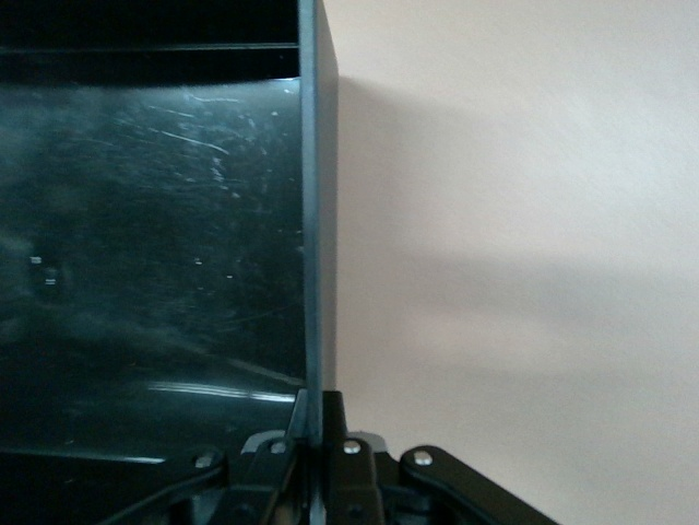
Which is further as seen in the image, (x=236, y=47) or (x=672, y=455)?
(x=672, y=455)

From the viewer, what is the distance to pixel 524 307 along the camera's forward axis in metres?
0.230

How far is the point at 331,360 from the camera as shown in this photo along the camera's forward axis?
165mm

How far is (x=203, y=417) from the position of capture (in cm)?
23.2

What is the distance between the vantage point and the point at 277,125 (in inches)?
7.71

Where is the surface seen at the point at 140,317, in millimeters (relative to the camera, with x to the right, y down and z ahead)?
(-113, 29, 224)

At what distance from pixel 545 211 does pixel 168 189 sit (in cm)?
19.1

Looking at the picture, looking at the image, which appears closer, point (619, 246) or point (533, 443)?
point (619, 246)

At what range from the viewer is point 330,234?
131 mm

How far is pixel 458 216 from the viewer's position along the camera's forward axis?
221mm

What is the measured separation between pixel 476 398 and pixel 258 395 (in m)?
0.123

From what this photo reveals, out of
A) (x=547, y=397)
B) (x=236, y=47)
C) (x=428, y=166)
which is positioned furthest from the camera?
(x=547, y=397)

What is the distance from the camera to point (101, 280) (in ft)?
0.723

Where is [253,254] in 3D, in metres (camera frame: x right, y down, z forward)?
(-0.049, -0.005, 0.212)

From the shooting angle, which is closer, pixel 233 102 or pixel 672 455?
pixel 233 102

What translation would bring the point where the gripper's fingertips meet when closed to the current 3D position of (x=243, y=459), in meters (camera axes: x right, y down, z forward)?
(-0.020, -0.005, -0.047)

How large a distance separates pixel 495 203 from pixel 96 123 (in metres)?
0.201

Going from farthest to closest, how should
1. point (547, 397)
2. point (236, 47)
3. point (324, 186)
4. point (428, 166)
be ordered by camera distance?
point (547, 397) → point (428, 166) → point (236, 47) → point (324, 186)

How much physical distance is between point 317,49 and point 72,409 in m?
0.243

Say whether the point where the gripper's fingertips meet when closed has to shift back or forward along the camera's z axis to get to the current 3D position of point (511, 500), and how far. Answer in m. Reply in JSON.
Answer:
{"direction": "back", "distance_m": 0.067}

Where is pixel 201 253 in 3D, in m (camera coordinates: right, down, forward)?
(-0.076, -0.006, 0.214)

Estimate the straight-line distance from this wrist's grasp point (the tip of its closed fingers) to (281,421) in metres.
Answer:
0.076

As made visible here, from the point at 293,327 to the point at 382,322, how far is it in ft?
0.161

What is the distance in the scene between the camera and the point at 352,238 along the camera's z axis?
0.223m

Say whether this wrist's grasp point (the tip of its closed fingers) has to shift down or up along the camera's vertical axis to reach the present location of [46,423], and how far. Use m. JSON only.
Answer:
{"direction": "down", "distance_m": 0.031}

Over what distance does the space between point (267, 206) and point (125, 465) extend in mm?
165

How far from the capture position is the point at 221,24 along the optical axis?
0.171 m
